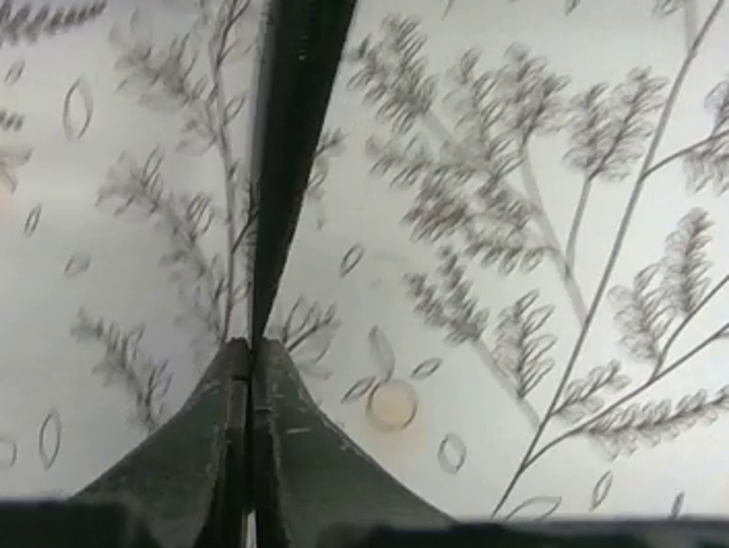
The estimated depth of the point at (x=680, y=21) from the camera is 138 mm.
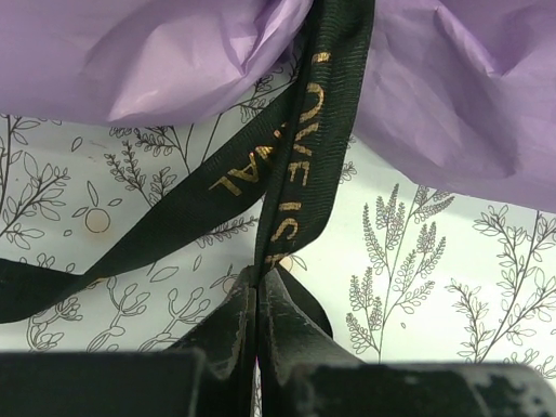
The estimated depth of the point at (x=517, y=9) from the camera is 101 mm.
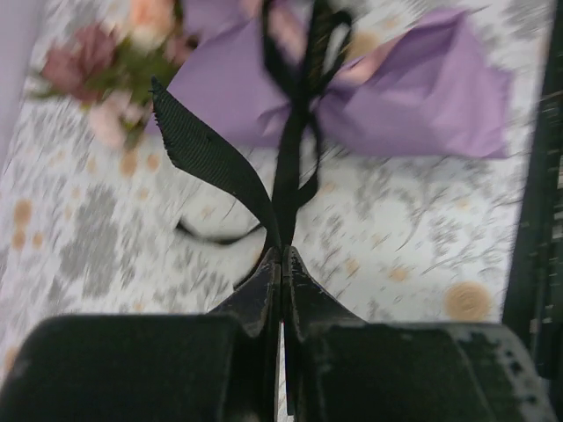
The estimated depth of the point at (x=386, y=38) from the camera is 378 mm.
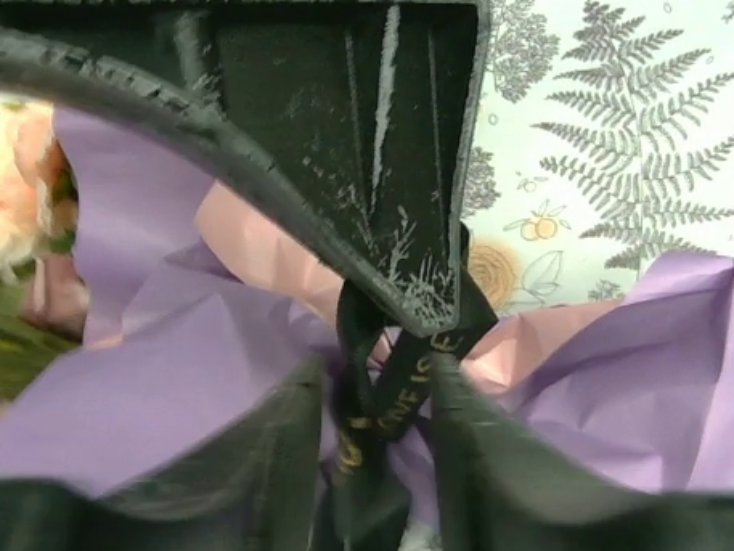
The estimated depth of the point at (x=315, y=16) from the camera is 123 mm.
